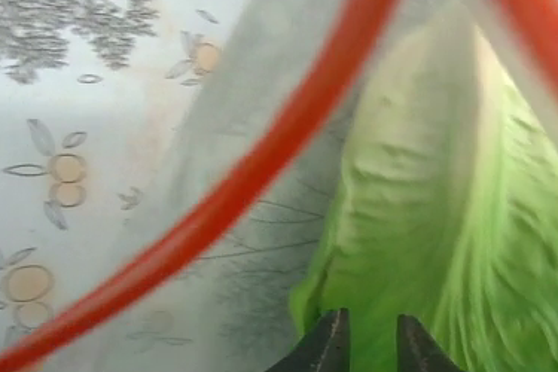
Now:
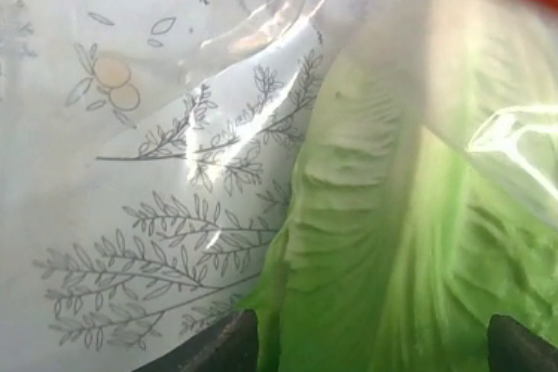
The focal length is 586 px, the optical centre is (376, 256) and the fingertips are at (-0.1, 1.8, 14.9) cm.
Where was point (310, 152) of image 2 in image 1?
[358, 149]
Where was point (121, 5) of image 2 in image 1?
[224, 8]
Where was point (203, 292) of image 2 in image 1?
[242, 250]
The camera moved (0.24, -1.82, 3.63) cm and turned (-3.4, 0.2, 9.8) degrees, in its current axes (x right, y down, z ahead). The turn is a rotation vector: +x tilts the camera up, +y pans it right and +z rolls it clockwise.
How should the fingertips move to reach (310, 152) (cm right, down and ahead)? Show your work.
Same point in image 1: (358, 149)
Lens distortion: small
Without the rotation = (358, 149) rotated by (3.4, -0.2, -9.8) degrees = (335, 118)
Parallax in y = 118 − 152 = -34 px
Pixels from centre = 118 − 256 = -138 px
Depth = (focal length × move down − pixels from centre × move ahead) ÷ parallax = (586 × (-1.82) − (-138) × 3.63) ÷ (-34) = (-1066.52 − (-500.94)) ÷ (-34) = -565.58 ÷ (-34) = 16.6 cm
Right of the camera = (x − centre x) × depth ÷ focal length = (310 − 376) × 16.6 ÷ 586 = -1.9 cm
Down from the camera = (y − centre y) × depth ÷ focal length = (152 − 256) × 16.6 ÷ 586 = -2.9 cm
Offset = (right, down, depth) − fingertips = (-1.9, -2.9, 16.6) − (-0.1, 1.8, 14.9) = (-1.8, -4.7, 1.7) cm
Between the fingers? no
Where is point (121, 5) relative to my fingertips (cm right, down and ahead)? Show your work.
Same point in image 1: (224, 8)
Lens distortion: small
Without the rotation = (224, 8) rotated by (3.4, -0.2, -9.8) degrees = (174, -3)
Parallax in x = 174 − 121 = 53 px
Pixels from centre = 174 − 376 = -202 px
Depth = (focal length × move right − pixels from centre × move ahead) ÷ parallax = (586 × 0.24 − (-202) × 3.63) ÷ 53 = (140.64 − (-733.26)) ÷ 53 = 873.9 ÷ 53 = 16.5 cm
Right of the camera ≈ -7.3 cm
Down from the camera ≈ -7.2 cm
Offset = (right, down, depth) − fingertips = (-7.3, -7.2, 16.5) − (-0.1, 1.8, 14.9) = (-7.2, -9.0, 1.6) cm
Between the fingers? no
